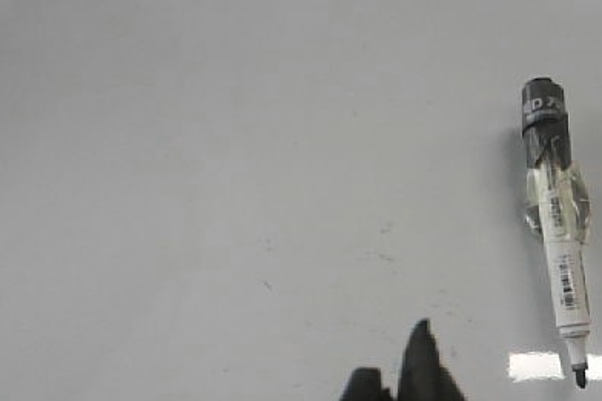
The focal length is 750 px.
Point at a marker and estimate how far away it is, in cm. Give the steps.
Location: (558, 202)
Endpoints: (552, 80), (562, 338)
Apparent span = sqrt((562 - 552)^2 + (338 - 80)^2) = 258 px
Actual span: about 11.4 cm
Distance = focal length * actual span / apparent span = 750 * 11.4 / 258 = 33.1 cm
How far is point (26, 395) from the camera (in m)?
0.35
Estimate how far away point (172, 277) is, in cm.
35.9
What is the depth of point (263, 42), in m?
0.38
